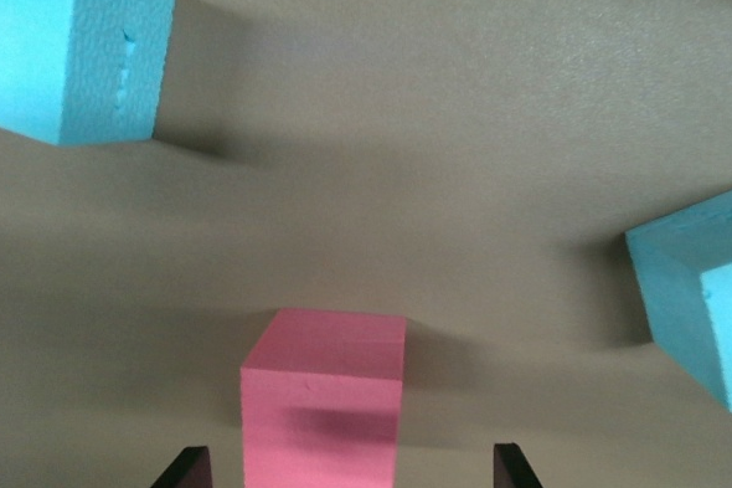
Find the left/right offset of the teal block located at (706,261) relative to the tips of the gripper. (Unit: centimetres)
Maybe 11.9 cm to the right.

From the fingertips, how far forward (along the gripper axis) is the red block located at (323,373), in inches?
The red block located at (323,373): 0.3 in.

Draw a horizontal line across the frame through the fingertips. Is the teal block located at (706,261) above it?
Yes.

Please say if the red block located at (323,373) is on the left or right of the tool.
Left, judging by the image.

